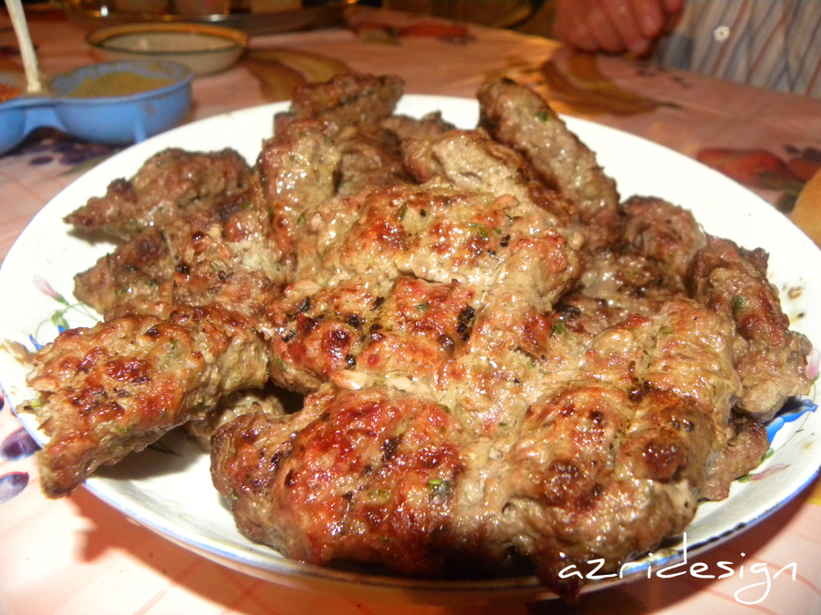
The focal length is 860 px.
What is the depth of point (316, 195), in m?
0.391
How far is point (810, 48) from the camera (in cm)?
76.3
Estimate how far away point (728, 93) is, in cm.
67.1
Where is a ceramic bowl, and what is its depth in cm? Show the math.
Pixel: (171, 44)
Opposite edges: (86, 38), (244, 47)
Span in the image = sqrt((244 - 86)^2 + (47 - 38)^2) = 158 px
Real span ≈ 12.5 cm
Distance from the camera = focal length * real span / span in the image = 860 * 12.5 / 158 = 68.0 cm
